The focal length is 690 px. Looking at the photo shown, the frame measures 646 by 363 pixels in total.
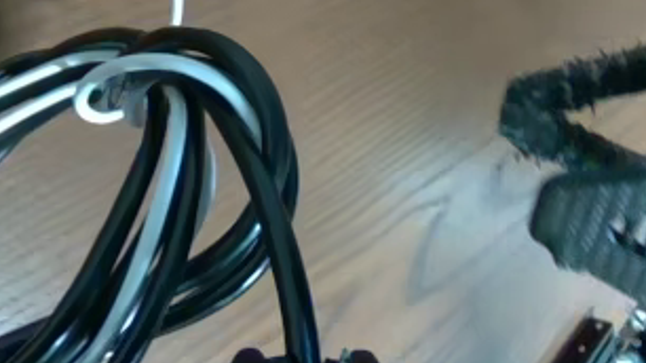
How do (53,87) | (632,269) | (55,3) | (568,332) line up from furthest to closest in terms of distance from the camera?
(568,332) > (55,3) > (53,87) > (632,269)

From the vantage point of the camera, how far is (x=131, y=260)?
0.388 ft

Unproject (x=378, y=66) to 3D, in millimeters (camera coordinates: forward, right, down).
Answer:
(342, 28, -58)

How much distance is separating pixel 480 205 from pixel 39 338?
0.354 m

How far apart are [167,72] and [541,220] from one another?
7.8cm

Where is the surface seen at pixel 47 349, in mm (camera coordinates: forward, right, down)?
(114, -46, 28)

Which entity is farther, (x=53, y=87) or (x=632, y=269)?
(x=53, y=87)

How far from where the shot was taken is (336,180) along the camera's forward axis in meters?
0.331

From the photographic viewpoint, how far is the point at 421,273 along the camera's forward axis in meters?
0.398

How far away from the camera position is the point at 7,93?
0.163 metres

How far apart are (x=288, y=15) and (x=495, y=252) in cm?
24.3

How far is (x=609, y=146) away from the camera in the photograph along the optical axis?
6.81 inches

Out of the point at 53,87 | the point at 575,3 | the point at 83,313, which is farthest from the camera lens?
the point at 575,3

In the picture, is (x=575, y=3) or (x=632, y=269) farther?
(x=575, y=3)

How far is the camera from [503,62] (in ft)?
1.424

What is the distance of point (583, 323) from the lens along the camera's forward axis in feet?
1.962

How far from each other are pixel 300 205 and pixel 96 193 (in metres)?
0.104

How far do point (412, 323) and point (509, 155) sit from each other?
135mm

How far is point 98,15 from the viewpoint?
226 mm

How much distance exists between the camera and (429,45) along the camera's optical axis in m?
0.372

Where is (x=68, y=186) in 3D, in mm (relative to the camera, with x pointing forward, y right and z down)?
(229, -86, 2)

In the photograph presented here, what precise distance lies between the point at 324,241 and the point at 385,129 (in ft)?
0.220
